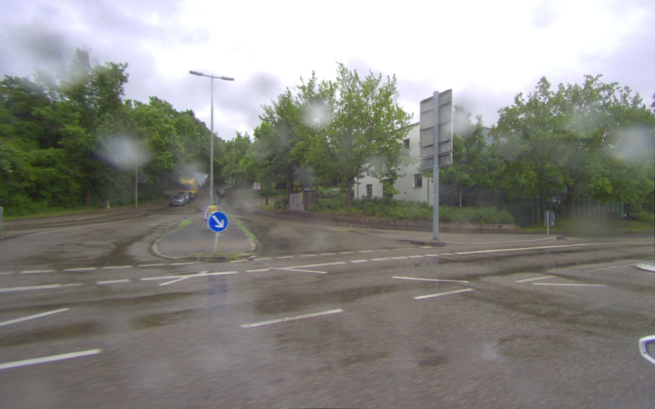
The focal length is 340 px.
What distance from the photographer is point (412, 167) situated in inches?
1367

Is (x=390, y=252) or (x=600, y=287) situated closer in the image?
(x=600, y=287)

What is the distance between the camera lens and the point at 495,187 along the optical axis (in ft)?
109

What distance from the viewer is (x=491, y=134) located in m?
28.8

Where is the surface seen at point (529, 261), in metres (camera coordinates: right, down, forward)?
(5.64, 1.47, 9.47)

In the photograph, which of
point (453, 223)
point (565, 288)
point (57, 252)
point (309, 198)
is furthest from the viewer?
point (309, 198)

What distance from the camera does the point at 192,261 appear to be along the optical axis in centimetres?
961

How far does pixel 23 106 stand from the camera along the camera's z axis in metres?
28.6

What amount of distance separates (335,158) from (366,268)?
24.4 metres

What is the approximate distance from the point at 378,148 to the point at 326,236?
19706mm

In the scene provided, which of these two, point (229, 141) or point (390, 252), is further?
point (229, 141)

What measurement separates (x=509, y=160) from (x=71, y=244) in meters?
28.6

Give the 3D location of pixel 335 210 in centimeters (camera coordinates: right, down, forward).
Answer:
(52, 30, 3104)

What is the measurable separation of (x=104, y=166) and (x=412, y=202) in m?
27.1

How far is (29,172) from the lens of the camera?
77.7 ft

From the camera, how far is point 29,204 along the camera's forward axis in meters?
24.3

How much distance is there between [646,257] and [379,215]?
1999 centimetres

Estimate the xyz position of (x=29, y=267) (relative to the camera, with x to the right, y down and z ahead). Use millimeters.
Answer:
(-6552, 1258, 7319)

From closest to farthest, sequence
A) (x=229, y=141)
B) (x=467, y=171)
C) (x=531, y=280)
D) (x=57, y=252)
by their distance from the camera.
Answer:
(x=531, y=280) → (x=57, y=252) → (x=467, y=171) → (x=229, y=141)

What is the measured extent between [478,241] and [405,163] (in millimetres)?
18576

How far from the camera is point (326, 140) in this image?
97.7 feet

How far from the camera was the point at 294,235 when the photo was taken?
52.8 ft

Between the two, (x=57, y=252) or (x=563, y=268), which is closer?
(x=563, y=268)
